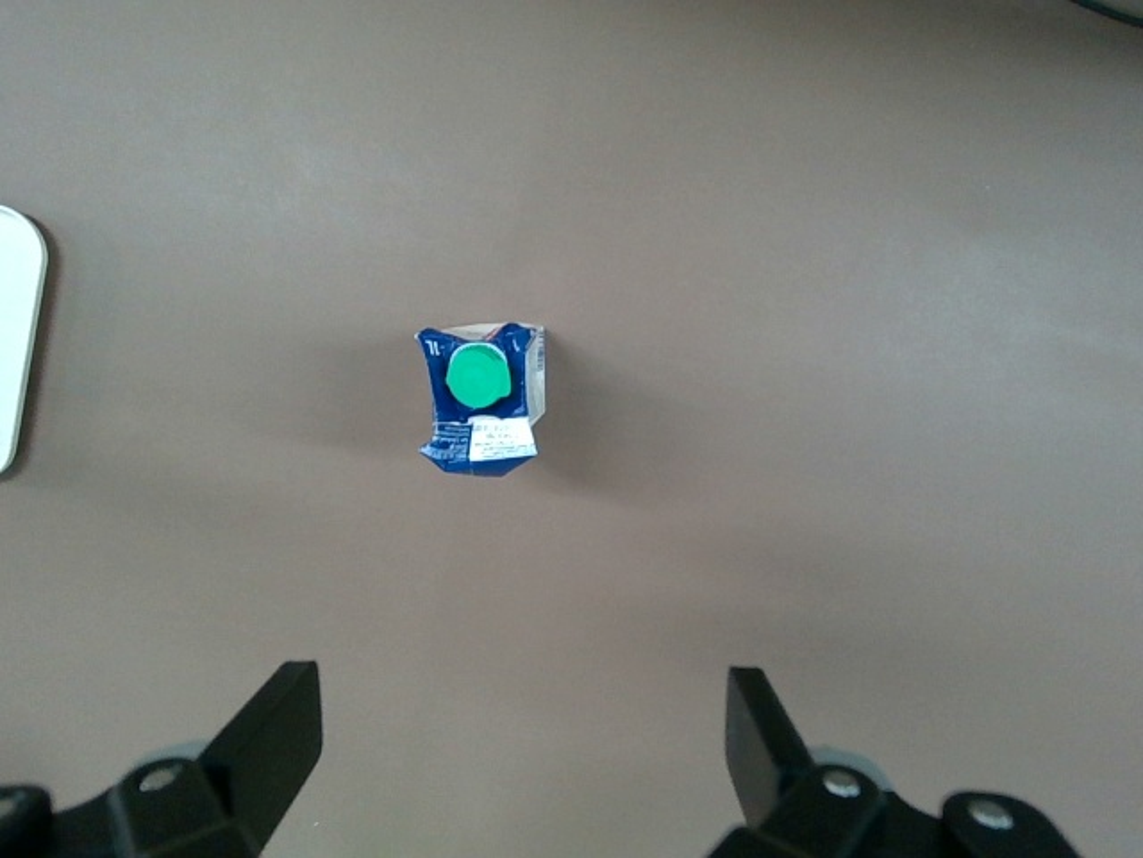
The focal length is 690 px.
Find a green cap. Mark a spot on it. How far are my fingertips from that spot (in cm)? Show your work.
Where the fingertips would meet: pixel (530, 683), depth ≈ 16.4 cm
Green cap: pixel (477, 376), depth ≈ 35.9 cm
Forward = object depth - fingertip depth = 35.9 - 16.4 = 19.5 cm
Right of the fingertips ≈ -4.0 cm
Down from the fingertips ≈ -8.8 cm
Distance = sqrt(forward^2 + right^2 + down^2) = sqrt(19.5^2 + (-4.0)^2 + (-8.8)^2) = 21.8 cm
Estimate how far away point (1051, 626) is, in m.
0.596
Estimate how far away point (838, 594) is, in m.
0.588
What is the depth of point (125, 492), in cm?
56.4
